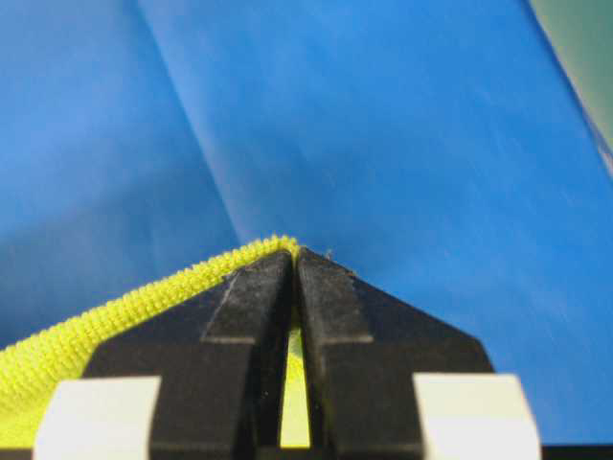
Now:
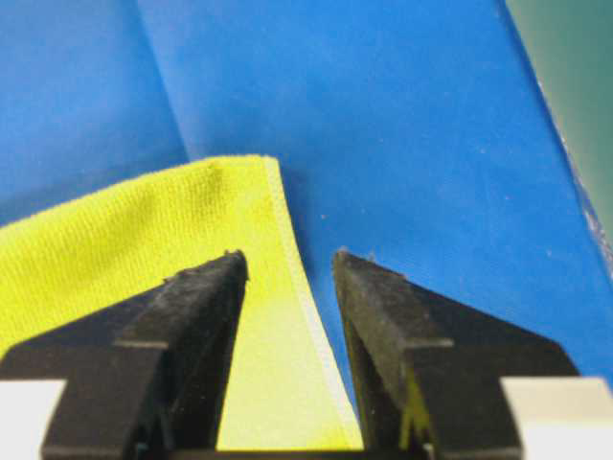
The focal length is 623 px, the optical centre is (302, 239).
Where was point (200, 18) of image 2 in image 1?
out of view
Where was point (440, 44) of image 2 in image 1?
out of view
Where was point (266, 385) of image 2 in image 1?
hidden
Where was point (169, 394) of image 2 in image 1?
on the gripper
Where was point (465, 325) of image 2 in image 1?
on the gripper
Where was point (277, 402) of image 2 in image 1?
hidden
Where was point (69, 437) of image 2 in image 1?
on the gripper
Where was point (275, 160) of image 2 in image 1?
moved
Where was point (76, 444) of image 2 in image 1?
on the gripper
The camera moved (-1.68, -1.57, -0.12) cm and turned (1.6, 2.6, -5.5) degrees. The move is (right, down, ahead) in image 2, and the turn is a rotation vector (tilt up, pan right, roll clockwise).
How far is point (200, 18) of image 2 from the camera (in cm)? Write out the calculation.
Match in image 1: out of view, so can't triangulate
Depth ~ 30.2 cm
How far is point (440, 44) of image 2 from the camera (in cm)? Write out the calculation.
Match in image 1: out of view, so can't triangulate
Depth ~ 32.1 cm
